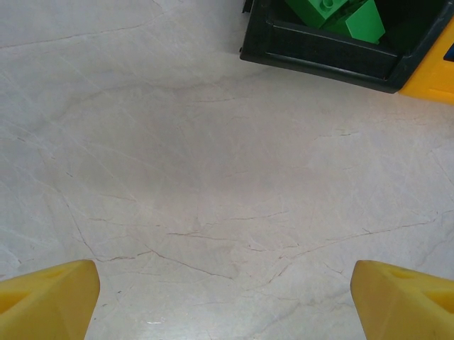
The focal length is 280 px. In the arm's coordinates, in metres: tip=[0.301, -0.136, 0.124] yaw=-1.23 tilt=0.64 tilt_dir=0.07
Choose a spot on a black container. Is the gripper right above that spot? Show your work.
Black container: pixel (318, 56)
Going straight down, the gripper lands at: (195, 244)
Offset right in the image ≈ 0.078 m
Offset up in the image ≈ 0.125 m
Image right, in the arm's axes = (cos(yaw), sin(yaw)) = (cos(-1.23), sin(-1.23)) = (0.334, -0.942)
Image up, in the arm's axes = (-sin(yaw), cos(yaw)) = (0.942, 0.334)
Move = offset right · image right + offset up · image up = 0.078 · (0.334, -0.942) + 0.125 · (0.942, 0.334) = (0.144, -0.032) m
Target = tip + move = (0.301, -0.136) + (0.144, -0.032) = (0.445, -0.168) m
Distance to move = √(0.144² + (-0.032)²) = 0.148 m
Lined up (within 0.02 m)? 0.148 ≥ 0.02, so no
